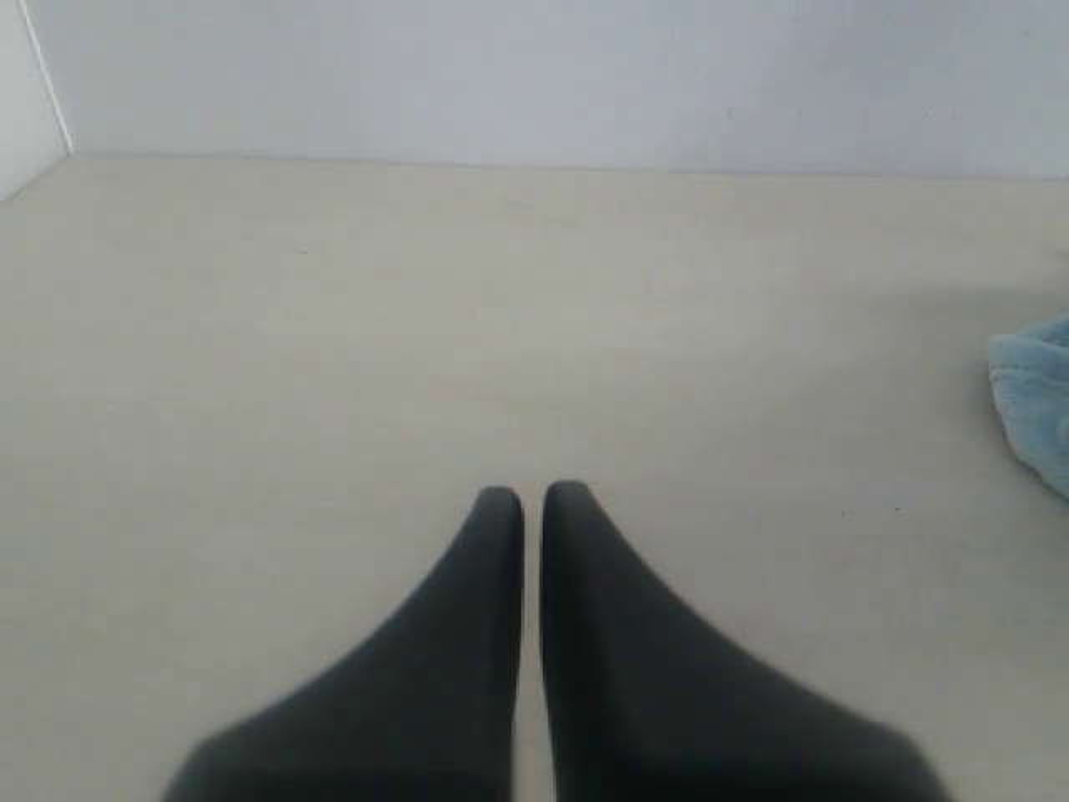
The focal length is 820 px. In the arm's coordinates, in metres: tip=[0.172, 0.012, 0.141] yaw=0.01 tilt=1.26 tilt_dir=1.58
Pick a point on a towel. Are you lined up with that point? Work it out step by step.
Towel: pixel (1036, 401)
Where the gripper would land, going straight down: below the image
Error right in the image ≈ 0.238 m
Error up in the image ≈ 0.224 m
Image right, in the arm's axes = (cos(yaw), sin(yaw)) = (cos(0.01), sin(0.01)) = (1.000, 0.010)
Image up, in the arm's axes = (-sin(yaw), cos(yaw)) = (-0.010, 1.000)
Move = error right × image right + error up × image up = 0.238 × (1.000, 0.010) + 0.224 × (-0.010, 1.000) = (0.236, 0.226) m
New position = tip + move = (0.172, 0.012) + (0.236, 0.226) = (0.408, 0.238) m
Length of the move = √(0.236² + 0.226²) = 0.327 m
Lined up (within 0.02 m)? 0.327 ≥ 0.02, so no
